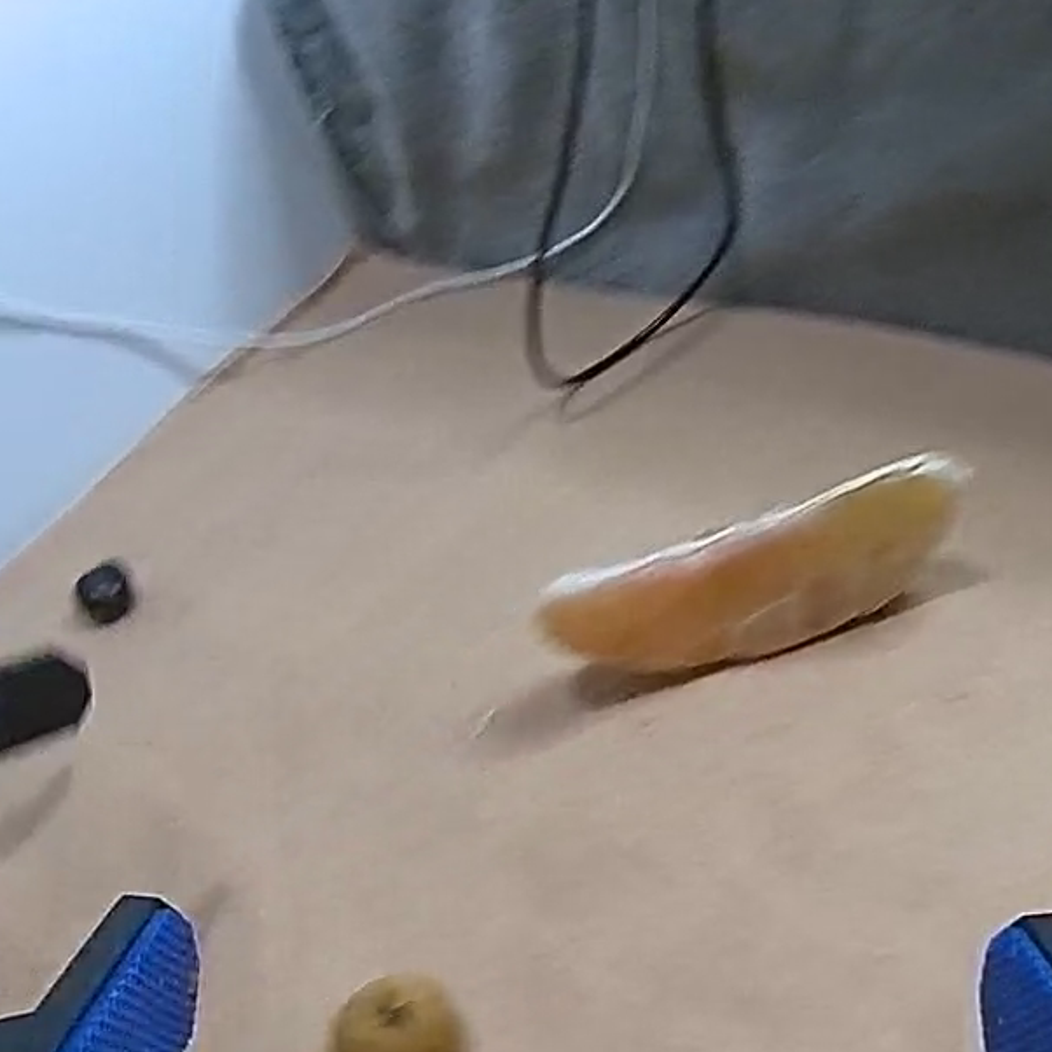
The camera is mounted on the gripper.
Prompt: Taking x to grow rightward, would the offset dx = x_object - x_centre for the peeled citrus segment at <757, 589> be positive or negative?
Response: positive

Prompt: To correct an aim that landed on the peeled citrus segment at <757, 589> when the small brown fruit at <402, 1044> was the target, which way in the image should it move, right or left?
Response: left

